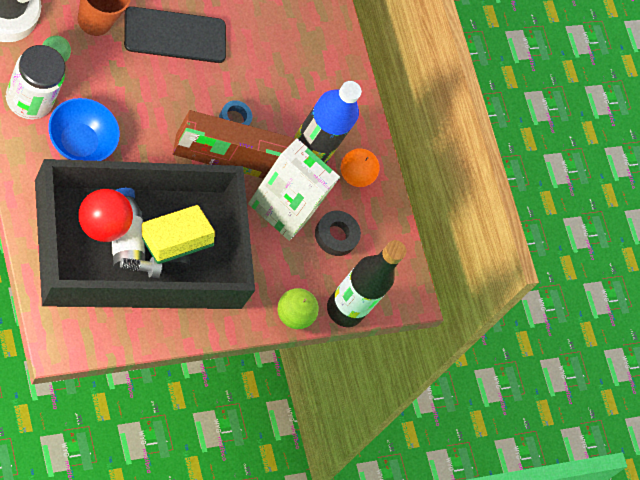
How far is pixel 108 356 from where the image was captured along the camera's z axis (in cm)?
296.8

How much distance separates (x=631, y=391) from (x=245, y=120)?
1.426 metres

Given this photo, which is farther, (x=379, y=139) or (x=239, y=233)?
(x=379, y=139)

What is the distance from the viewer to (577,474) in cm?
268.0

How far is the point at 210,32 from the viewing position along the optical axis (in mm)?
3226

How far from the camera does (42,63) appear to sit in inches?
117.91

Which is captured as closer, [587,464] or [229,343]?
[587,464]

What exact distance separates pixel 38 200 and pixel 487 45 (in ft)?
5.681

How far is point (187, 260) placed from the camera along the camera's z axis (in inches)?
118.75

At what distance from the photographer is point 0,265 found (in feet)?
12.989

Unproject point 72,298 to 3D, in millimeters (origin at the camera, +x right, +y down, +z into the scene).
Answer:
(-355, 84, 2950)

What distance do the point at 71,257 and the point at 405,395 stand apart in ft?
2.491

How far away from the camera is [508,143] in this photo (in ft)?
14.523

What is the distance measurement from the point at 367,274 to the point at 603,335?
1449 millimetres

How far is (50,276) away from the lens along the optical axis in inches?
114.58

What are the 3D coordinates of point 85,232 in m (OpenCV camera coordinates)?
(-0.338, -0.011, 2.968)

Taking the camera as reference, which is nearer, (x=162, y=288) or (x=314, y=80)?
(x=162, y=288)
